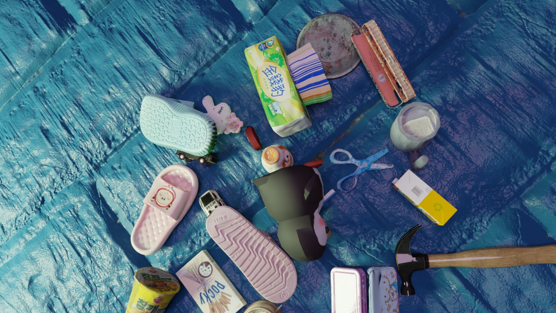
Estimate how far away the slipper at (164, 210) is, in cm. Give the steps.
Edges: (187, 167), (138, 252)
Real size across the view ≈ 22.2 cm
Size in the image = √((187 - 138)² + (252 - 167)²) = 98 px
Focal length ≈ 400 px
Depth = focal length × real size / size in the image = 400 × 22.2 / 98 = 90.6 cm
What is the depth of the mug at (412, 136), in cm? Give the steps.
Edges: (415, 101), (415, 171)
Real size across the view ≈ 13.8 cm
Size in the image = 171 - 101 = 70 px
Depth = focal length × real size / size in the image = 400 × 13.8 / 70 = 78.9 cm
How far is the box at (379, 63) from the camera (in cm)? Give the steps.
Edges: (362, 26), (404, 103)
Real size across the view ≈ 18.2 cm
Size in the image = √((404 - 362)² + (103 - 26)²) = 88 px
Depth = focal length × real size / size in the image = 400 × 18.2 / 88 = 82.7 cm
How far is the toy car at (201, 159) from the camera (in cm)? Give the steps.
Edges: (178, 156), (217, 160)
Real size across the view ≈ 8.9 cm
Size in the image = √((217 - 178)² + (160 - 156)²) = 39 px
Depth = focal length × real size / size in the image = 400 × 8.9 / 39 = 91.3 cm
